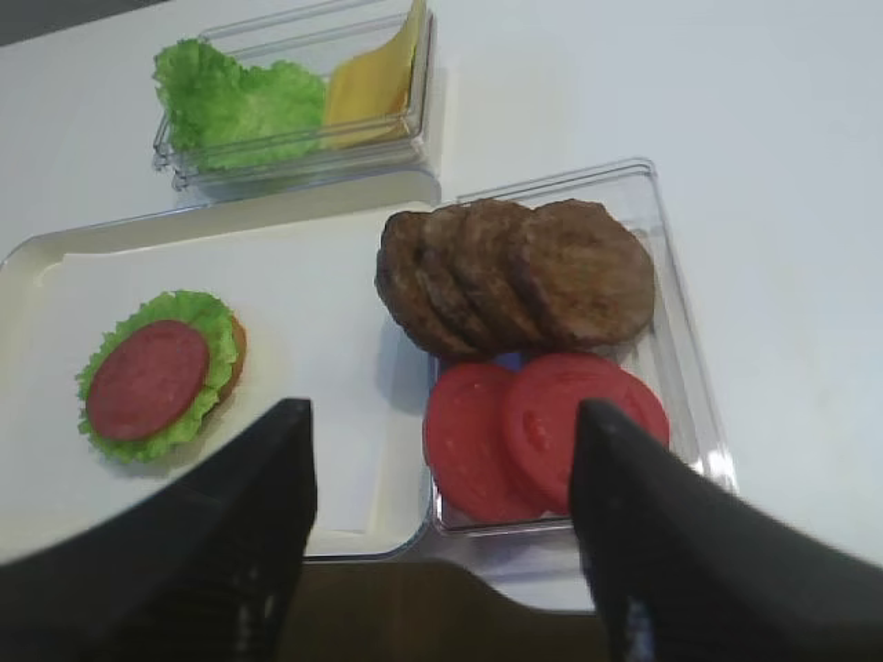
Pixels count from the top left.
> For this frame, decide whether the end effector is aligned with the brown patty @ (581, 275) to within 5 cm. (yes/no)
No.
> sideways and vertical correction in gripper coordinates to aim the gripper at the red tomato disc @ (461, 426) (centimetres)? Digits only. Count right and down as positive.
0.9, 10.6
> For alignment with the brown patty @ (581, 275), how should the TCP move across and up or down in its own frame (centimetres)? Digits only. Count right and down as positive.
7.5, 4.8
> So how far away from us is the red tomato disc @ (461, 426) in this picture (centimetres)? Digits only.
32.9
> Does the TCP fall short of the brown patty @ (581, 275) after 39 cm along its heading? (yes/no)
No.
